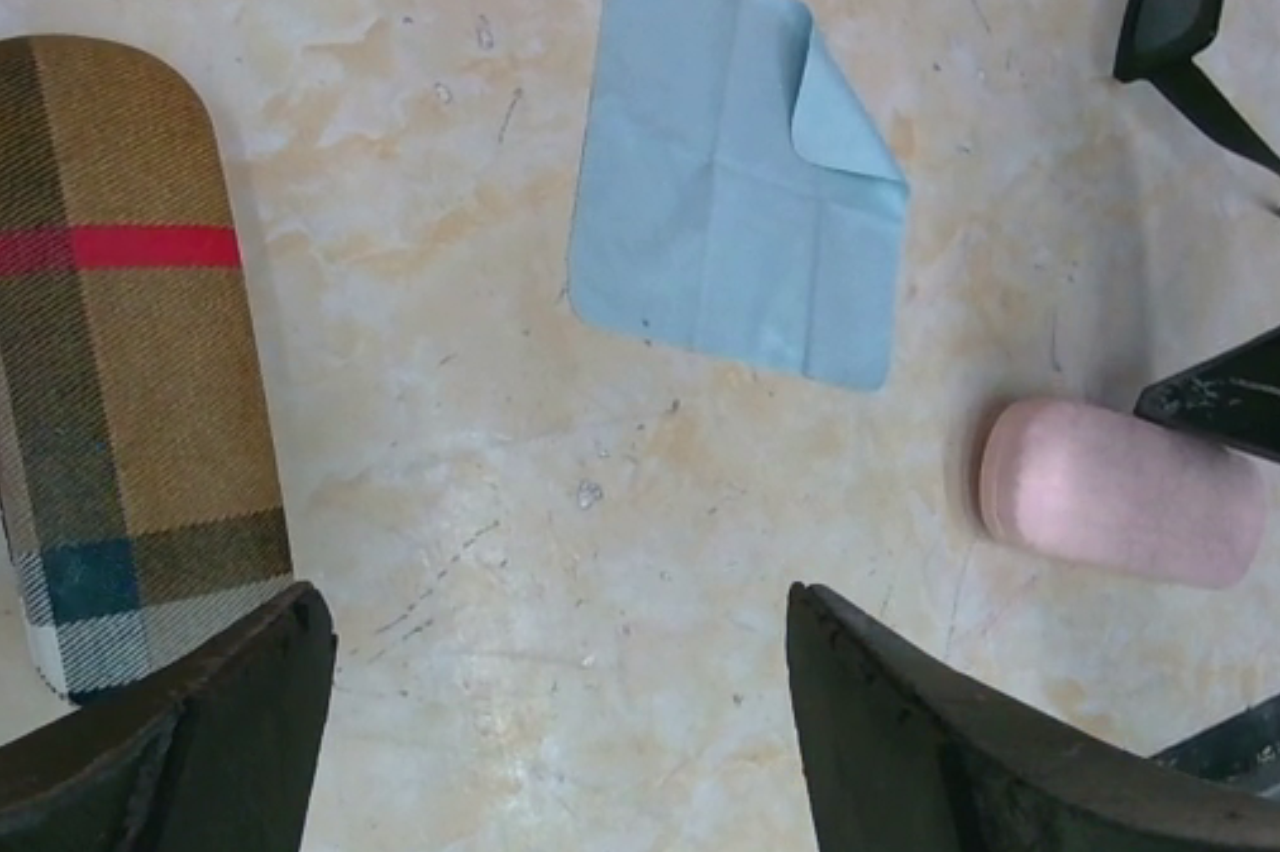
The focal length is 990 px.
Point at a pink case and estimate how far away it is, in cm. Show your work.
Position in the image: (1083, 484)
Edge pixels: (1105, 567), (1142, 420)
Size in pixels = √((1142 - 1105)² + (567 - 420)²) = 152 px
Physical size ≈ 6.0 cm
Distance from the camera = focal length · physical size / size in pixels = 990 · 6.0 / 152 = 39.1 cm
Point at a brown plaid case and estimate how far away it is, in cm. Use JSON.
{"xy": [99, 274], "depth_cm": 21.7}
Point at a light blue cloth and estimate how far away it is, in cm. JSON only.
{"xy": [739, 198], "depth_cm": 34.4}
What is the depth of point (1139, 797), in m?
0.07
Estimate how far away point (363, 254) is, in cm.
28.4
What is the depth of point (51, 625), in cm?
21.5
